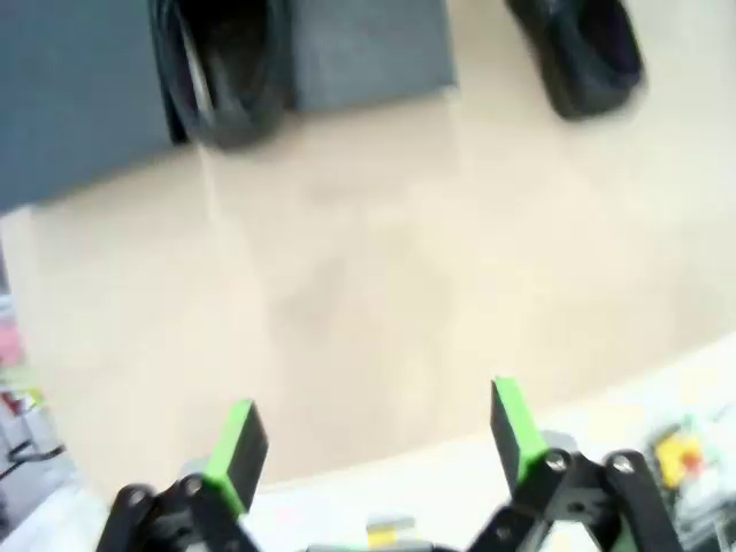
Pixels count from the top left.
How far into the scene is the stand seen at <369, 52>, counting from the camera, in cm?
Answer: Approximately 28.0 cm.
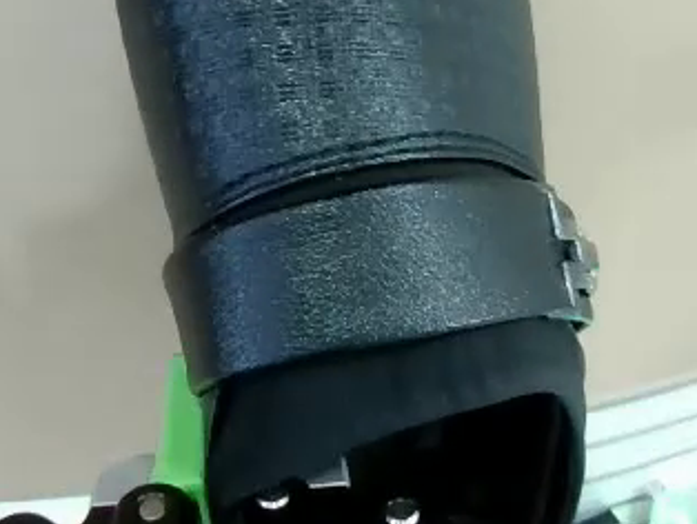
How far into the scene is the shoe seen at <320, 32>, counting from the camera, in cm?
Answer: Approximately 11.3 cm.
